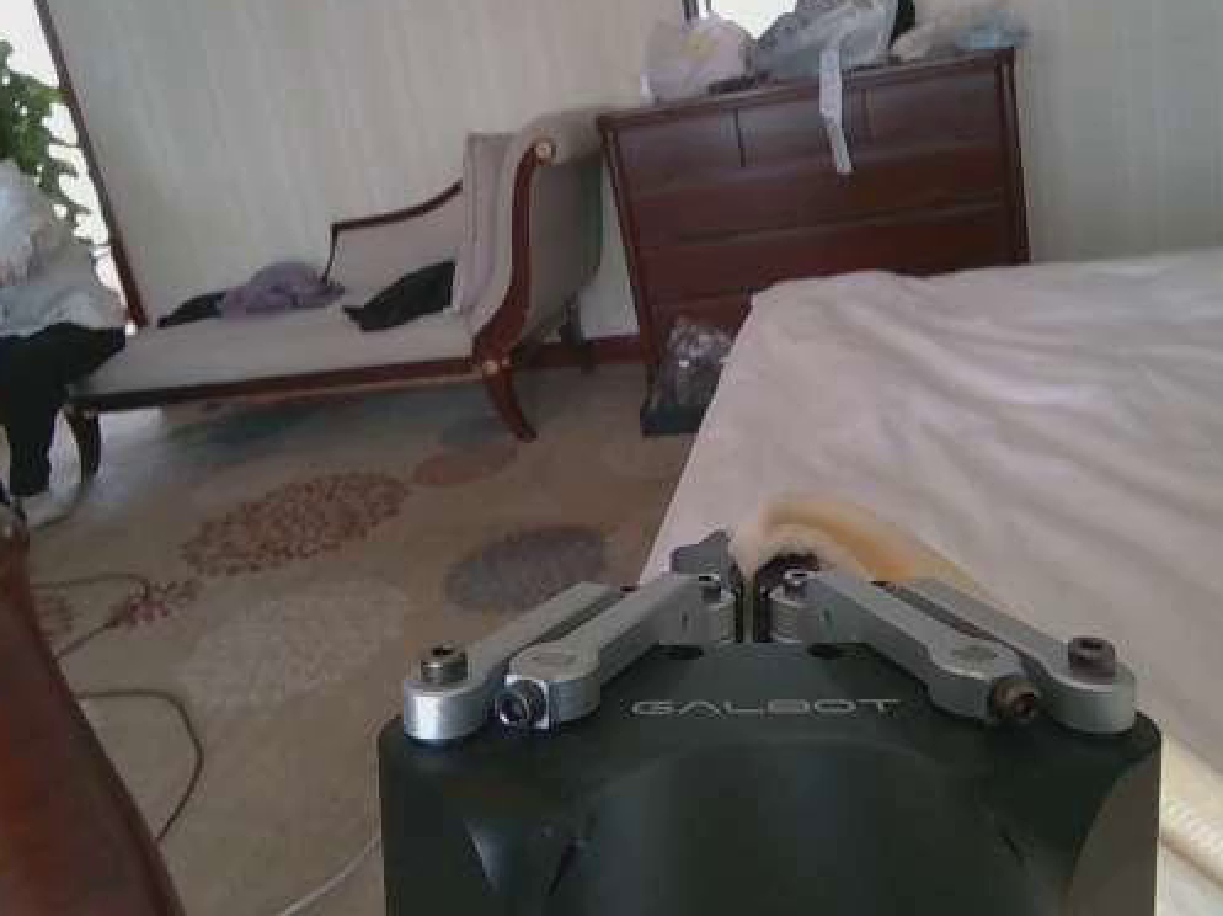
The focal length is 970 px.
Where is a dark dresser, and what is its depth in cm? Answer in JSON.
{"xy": [736, 203], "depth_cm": 283.1}
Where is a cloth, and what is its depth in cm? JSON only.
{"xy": [47, 286], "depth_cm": 301.9}
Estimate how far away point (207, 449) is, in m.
3.276
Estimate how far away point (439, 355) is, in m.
2.834
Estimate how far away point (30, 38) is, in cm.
378.2
